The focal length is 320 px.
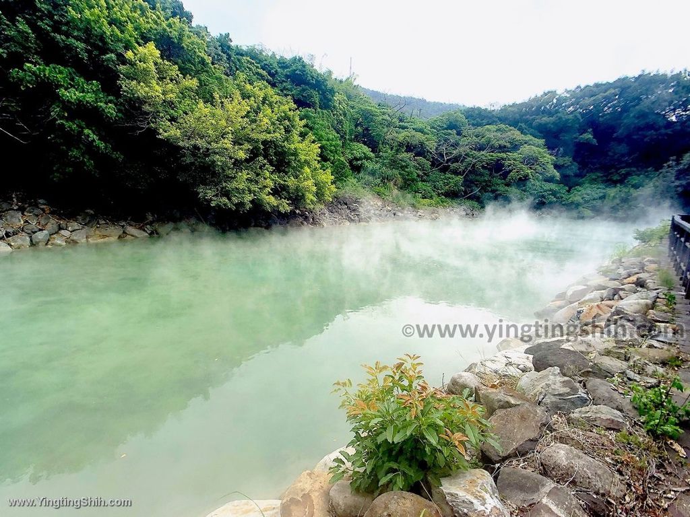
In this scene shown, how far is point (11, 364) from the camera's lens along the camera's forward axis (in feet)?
9.80

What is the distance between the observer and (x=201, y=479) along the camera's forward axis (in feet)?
6.27

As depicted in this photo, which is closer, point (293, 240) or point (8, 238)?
point (8, 238)

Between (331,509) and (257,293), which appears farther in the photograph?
(257,293)

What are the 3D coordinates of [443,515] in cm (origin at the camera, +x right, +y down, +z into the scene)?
(37, 96, 122)

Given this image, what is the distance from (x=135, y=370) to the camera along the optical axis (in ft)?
9.83

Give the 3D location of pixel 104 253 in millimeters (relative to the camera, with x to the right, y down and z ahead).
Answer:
(-5461, -115, 7383)

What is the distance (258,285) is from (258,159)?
594 centimetres

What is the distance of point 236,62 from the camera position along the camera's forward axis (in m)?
14.7

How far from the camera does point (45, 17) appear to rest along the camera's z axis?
23.8 feet

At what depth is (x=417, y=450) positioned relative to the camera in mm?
1356

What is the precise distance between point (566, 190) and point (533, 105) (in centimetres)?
967

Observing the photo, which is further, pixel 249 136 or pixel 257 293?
pixel 249 136

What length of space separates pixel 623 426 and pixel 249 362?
114 inches

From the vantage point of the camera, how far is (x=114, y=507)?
1723 mm

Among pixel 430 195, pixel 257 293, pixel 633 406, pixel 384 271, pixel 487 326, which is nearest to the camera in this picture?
pixel 633 406

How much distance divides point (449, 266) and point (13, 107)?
10.3 m

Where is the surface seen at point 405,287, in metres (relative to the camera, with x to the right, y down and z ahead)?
(1.12, 0.53, 6.05)

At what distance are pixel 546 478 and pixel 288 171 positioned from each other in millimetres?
11118

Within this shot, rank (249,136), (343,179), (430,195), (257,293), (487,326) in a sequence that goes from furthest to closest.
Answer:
(430,195)
(343,179)
(249,136)
(257,293)
(487,326)

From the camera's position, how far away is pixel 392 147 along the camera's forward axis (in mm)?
21609

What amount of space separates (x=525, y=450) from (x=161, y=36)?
12.2 meters

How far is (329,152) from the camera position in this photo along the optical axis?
15.7m
